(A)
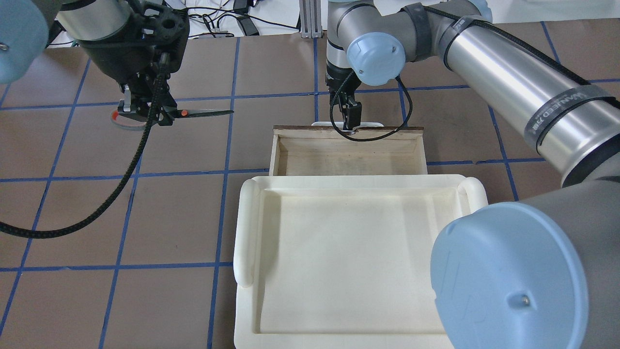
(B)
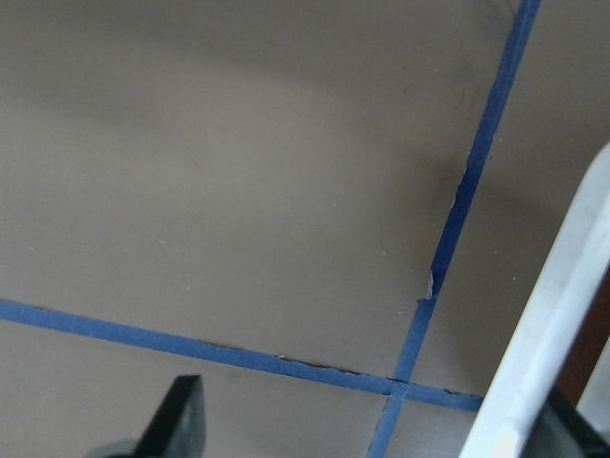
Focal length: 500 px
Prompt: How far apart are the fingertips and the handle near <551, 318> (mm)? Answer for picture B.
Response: 68

